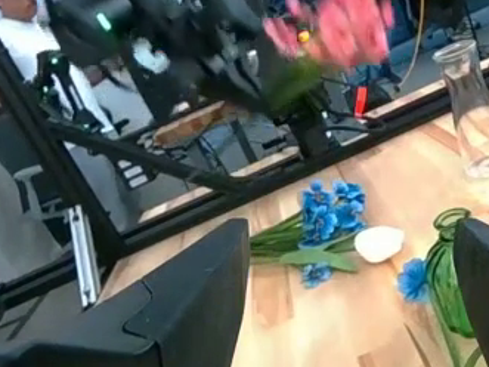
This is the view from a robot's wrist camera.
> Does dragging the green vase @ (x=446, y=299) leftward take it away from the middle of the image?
no
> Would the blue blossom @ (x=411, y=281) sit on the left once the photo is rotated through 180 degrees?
yes
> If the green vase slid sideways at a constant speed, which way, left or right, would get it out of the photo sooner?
right
